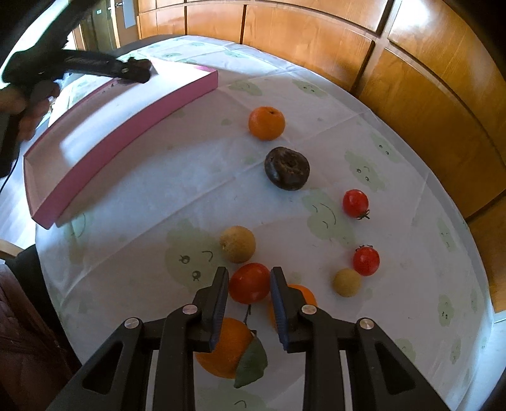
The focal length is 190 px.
- Of the two ends of the x-interval covering the leaf and the small longan at (347, 282), which, right or left, is set by the small longan at (347, 282)?
= right
- Two claims: the small longan at (347, 282) is to the left of the tan longan at (238, 244), or the small longan at (347, 282) is to the right of the tan longan at (238, 244), from the camera's view. Which direction appears in the true claim: left or right?
= right
- To focus on the small longan at (347, 282) instead of the leaf, should a photographer set the lens farther or nearer?
= farther
- If I pad the canvas so the box at (133, 104) ends up centred, which side needs the extra padding, left or right?
= left
- If the box at (133, 104) were shoved to the left across the picture, would it head toward the edge or the middle?
= the edge
